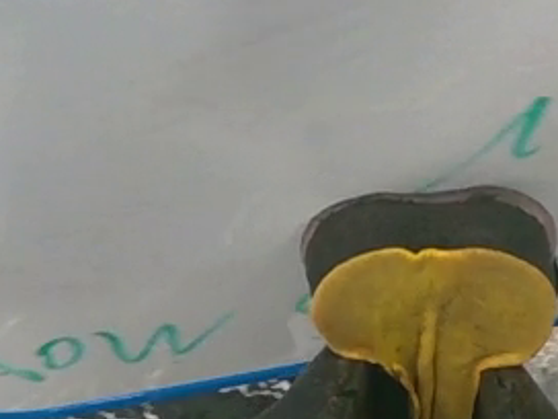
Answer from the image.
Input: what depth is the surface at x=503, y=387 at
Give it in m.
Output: Close to 0.113 m.
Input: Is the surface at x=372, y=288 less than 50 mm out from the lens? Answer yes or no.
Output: no
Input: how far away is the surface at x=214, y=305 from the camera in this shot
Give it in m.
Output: I'd estimate 0.149 m.
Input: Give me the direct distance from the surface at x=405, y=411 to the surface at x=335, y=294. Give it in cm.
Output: About 2.4 cm apart.
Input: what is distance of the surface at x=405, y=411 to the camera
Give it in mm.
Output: 129 mm, roughly.
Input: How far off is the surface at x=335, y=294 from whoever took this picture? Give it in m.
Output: Approximately 0.118 m.
